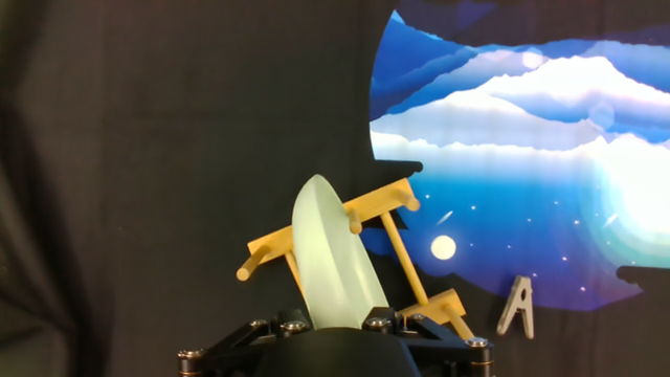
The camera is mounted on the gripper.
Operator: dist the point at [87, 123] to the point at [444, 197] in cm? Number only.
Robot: 33.5
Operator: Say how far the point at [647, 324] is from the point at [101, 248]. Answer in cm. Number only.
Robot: 51.1
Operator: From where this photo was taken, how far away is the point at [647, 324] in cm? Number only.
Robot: 43.7
